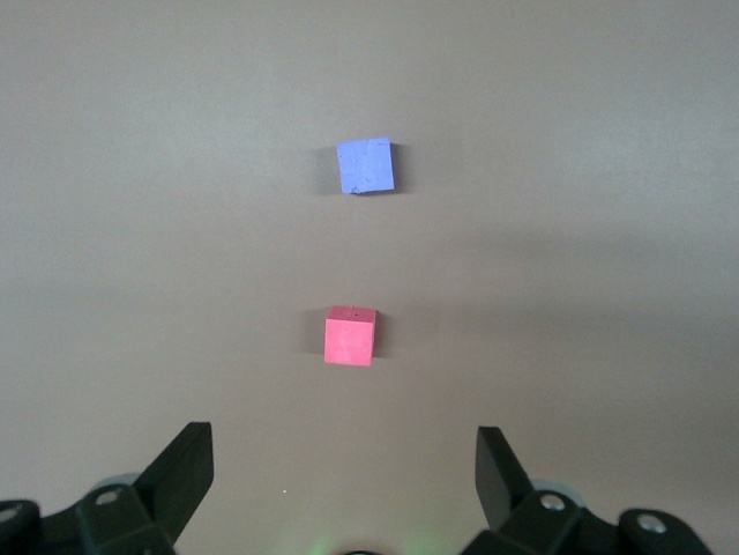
Operator: Is it true that the pinkish-red block near (350, 324) is more than 1cm off the gripper's pointing axis? True or false?
Robot: True.
Operator: Hey, the place where the pinkish-red block near (350, 324) is: how would the purple-blue block near (365, 161) have to move to get there, in the camera's left/right, up/down and forward/back? In centimeters, please.
Robot: Left 2.0cm, down 19.2cm and forward 4.4cm.
